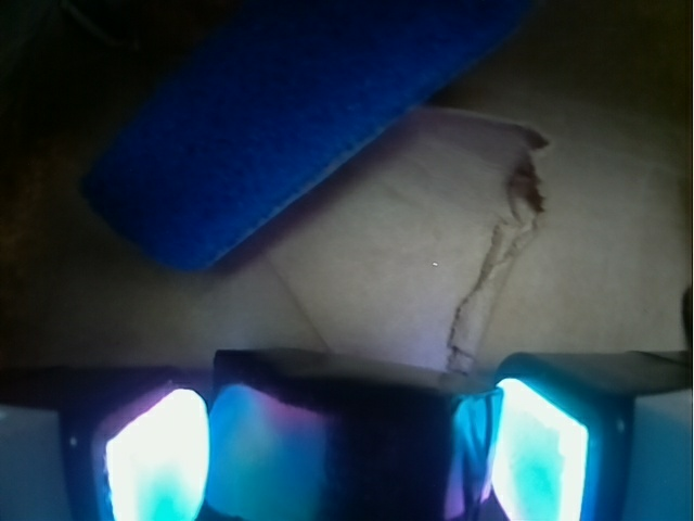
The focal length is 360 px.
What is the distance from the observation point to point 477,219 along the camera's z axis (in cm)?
7.7

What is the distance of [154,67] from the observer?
0.074 m

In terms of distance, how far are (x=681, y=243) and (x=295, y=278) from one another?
9.4 cm

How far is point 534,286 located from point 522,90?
0.045 m

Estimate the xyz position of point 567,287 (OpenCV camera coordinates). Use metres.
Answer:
(0.053, 0.005, 0.077)

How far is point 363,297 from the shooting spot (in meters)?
0.074

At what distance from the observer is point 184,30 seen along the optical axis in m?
0.073

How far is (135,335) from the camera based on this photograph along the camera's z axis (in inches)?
2.81

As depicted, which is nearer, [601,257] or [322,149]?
[322,149]

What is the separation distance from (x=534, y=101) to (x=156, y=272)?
0.300 feet

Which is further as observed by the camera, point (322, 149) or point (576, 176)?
point (576, 176)

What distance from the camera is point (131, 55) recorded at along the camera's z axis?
7.4cm

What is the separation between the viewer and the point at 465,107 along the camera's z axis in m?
0.078

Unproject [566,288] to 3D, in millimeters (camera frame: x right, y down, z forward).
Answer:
(53, 5, 77)

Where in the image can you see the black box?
(325, 422)

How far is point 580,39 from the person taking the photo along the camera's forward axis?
0.078m

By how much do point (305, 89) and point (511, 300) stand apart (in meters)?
0.059
